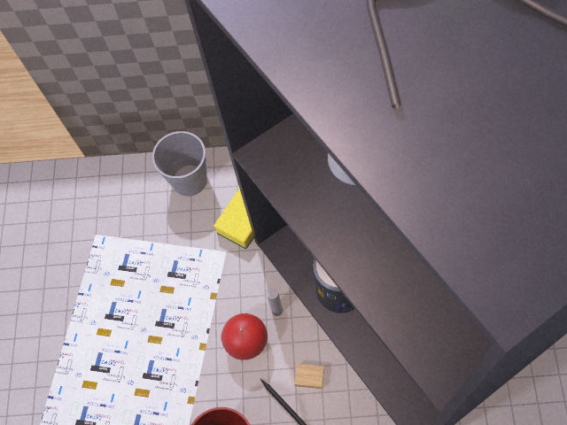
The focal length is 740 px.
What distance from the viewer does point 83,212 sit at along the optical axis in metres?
1.186

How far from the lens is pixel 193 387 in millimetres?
1058

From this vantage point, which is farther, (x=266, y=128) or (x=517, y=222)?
(x=266, y=128)

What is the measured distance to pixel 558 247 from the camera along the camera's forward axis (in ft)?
1.590

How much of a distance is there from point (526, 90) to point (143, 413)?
0.738 m

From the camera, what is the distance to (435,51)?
0.556 metres

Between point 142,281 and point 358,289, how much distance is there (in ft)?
1.490

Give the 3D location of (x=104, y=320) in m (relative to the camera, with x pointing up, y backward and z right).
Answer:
(-0.161, -1.110, -0.266)

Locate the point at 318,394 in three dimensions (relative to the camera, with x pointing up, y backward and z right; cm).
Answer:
(-25.8, -104.1, 5.0)

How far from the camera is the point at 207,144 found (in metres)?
1.712

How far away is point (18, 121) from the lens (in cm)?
218.9

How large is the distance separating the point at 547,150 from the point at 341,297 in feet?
1.718

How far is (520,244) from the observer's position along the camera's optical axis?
487 mm

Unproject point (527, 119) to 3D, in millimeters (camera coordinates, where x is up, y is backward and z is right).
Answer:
(68, -526, 177)

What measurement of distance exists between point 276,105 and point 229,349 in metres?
0.370

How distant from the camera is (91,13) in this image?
1.283 metres

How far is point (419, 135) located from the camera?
527 millimetres

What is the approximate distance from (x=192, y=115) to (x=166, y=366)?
2.222ft

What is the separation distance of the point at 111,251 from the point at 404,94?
28.51 inches
